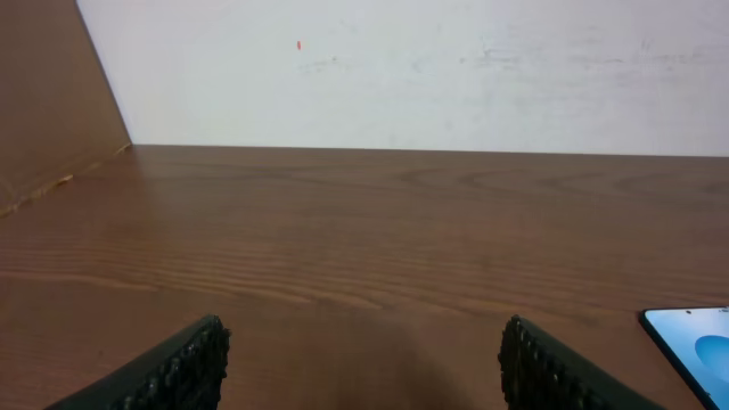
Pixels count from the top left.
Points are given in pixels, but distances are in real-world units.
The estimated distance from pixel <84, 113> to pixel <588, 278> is seventy-three centimetres.
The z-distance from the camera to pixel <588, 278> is thirty-four centimetres.
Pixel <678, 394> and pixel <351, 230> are thirty centimetres apart.
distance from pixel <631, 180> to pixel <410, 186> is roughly thirty centimetres
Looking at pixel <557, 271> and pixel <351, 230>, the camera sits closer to pixel <557, 271>.
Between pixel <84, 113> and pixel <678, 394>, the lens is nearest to pixel <678, 394>.
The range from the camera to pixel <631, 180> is fifty centimetres.
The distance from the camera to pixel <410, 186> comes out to fifty-one centimetres.
